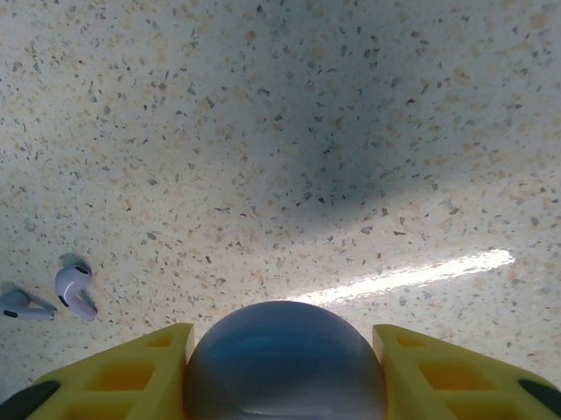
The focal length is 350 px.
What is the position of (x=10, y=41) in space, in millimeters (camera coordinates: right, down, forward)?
(-115, -72, 149)

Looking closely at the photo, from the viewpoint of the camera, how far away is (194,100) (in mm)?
137

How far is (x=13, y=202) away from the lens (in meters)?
0.178

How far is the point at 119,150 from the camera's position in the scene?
15.3 cm

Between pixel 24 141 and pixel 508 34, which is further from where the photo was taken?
pixel 24 141

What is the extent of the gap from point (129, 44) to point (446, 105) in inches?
4.71

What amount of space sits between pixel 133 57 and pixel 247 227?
8.2 cm

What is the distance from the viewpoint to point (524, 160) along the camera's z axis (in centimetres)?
11.5

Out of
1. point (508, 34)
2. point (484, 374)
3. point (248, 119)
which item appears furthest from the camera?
point (248, 119)

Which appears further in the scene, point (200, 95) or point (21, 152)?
point (21, 152)

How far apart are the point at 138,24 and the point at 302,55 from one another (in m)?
0.065

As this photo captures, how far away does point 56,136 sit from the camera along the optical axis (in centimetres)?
15.9

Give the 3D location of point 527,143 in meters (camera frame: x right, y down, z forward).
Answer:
(0.081, -0.022, 0.114)

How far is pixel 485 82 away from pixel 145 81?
123 mm

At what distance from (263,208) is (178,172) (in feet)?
0.129

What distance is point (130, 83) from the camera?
14.1 centimetres

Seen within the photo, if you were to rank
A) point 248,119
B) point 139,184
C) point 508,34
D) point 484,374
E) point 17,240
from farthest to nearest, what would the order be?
point 17,240
point 139,184
point 248,119
point 508,34
point 484,374

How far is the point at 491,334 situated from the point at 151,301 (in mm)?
155

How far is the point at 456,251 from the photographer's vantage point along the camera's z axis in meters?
0.131

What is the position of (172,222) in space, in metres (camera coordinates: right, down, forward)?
(-0.049, 0.006, 0.158)

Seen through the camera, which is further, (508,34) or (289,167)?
(289,167)

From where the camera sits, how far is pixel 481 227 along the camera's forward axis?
126mm

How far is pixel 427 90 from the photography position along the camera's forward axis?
0.381 feet
